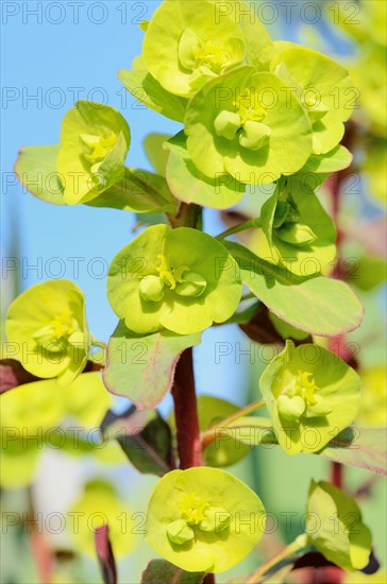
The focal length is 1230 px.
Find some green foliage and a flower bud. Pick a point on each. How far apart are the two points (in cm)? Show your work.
Green foliage: pixel (300, 295), depth ≈ 20.4 cm
Flower bud: pixel (297, 234), depth ≈ 20.6 cm
Offset across the image ≈ 1.0 cm
Depth offset = 20.6 - 20.4 = 0.2 cm
Distance = √(offset across the image² + depth offset²) = √(1.0² + 0.2²) = 1.0 cm
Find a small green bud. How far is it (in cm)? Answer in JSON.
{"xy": [188, 48], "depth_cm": 20.0}
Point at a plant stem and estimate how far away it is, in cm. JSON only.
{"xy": [186, 412], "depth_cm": 20.7}
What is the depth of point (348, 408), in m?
0.206
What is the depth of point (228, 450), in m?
0.231
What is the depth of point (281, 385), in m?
0.205
